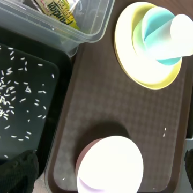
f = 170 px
how far to the black tray at (47, 70) from the fingertips
Measure in mm. Tell me briefly.
222 mm from the fingertips.
